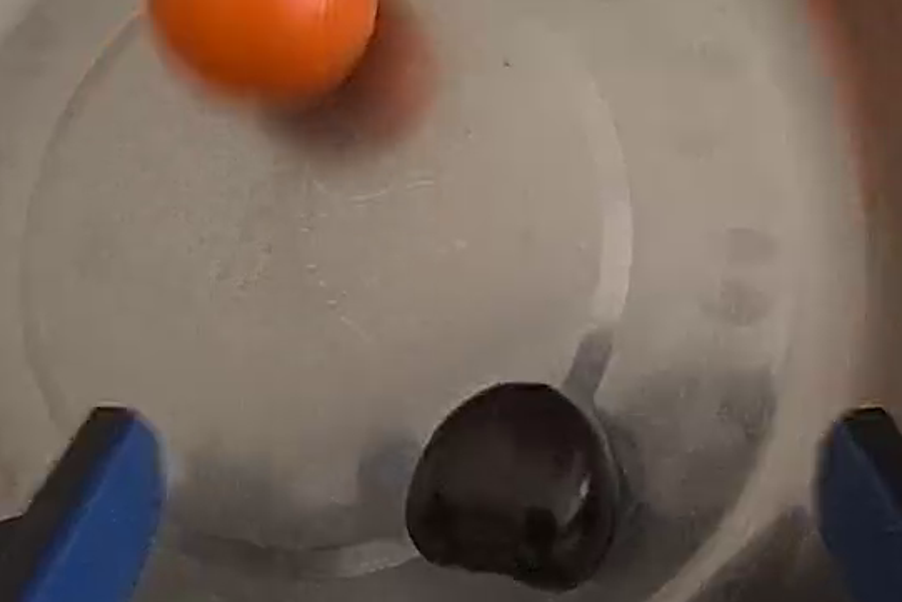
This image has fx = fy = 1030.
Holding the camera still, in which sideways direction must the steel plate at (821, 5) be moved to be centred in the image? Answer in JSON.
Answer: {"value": "left"}
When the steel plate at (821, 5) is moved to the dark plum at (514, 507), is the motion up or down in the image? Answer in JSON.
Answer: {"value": "down"}
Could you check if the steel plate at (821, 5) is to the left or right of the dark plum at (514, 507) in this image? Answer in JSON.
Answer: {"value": "right"}
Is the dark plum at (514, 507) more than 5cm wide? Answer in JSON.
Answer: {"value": false}
